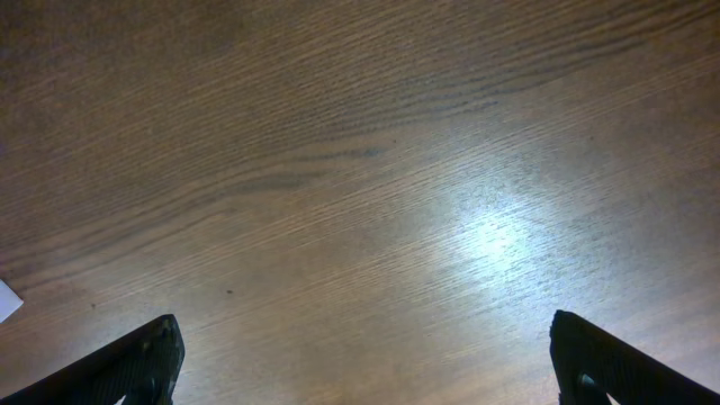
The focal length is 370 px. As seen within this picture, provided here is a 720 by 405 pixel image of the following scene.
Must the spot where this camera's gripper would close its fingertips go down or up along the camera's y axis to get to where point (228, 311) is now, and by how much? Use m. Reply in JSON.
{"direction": "down", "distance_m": 0.043}

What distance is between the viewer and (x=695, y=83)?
0.746ft

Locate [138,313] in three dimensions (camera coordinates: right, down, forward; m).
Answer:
(-0.150, 0.077, 0.250)

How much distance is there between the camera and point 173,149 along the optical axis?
0.688 feet

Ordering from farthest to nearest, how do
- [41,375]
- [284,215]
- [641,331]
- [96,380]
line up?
[641,331]
[41,375]
[284,215]
[96,380]

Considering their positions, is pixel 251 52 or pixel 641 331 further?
pixel 641 331

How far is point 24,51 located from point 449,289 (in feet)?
0.948

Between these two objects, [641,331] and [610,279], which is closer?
[610,279]

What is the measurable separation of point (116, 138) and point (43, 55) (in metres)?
0.050

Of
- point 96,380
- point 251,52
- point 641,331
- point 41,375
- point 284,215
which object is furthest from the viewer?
point 641,331

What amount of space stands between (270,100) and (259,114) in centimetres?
1.0

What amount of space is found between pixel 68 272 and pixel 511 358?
0.335 metres

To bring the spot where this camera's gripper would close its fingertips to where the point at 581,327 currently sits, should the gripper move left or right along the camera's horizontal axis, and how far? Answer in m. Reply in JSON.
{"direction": "right", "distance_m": 0.051}

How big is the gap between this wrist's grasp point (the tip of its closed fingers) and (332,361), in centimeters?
21.1

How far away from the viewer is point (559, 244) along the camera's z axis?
0.866 ft

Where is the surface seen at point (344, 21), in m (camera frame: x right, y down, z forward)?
(-0.006, -0.096, 0.194)

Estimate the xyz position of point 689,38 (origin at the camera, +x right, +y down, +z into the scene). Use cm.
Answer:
(19.8, -9.7, 21.6)

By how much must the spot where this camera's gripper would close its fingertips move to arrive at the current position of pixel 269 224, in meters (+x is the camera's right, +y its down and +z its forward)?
(-0.056, -0.020, 0.139)

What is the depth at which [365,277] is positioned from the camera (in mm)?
257

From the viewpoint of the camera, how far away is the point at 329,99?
20.8 cm

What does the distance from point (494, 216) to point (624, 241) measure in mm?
109

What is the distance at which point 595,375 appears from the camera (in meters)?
0.072

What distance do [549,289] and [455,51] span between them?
0.194 metres

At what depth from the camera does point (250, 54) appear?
0.195 metres

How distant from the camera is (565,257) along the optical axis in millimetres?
269

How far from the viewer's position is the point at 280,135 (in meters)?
0.213

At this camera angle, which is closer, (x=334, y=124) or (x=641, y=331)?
(x=334, y=124)
